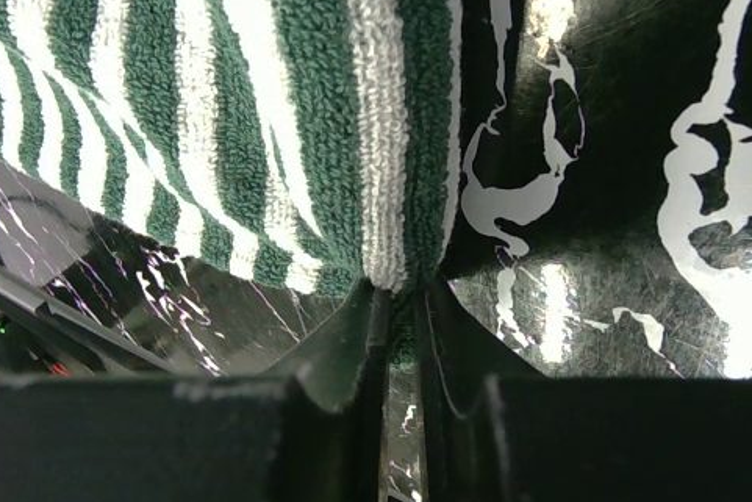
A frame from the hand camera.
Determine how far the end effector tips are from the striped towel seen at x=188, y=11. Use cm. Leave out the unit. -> 7.5
